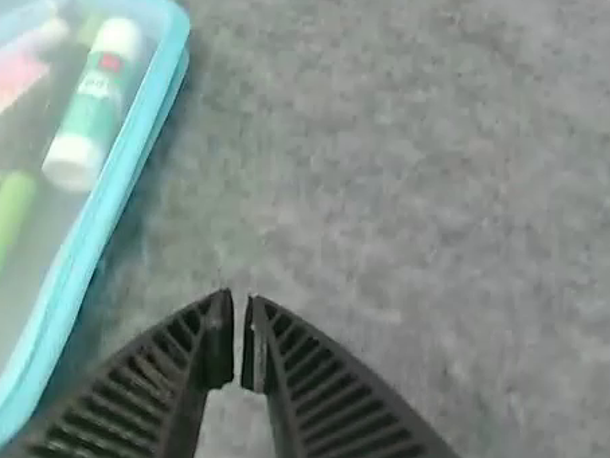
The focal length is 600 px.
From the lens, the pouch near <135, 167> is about 0.231m away.
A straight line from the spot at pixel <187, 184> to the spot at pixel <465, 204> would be 0.126m long.
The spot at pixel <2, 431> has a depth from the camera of 0.171m.
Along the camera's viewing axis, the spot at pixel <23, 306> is 0.199m out.
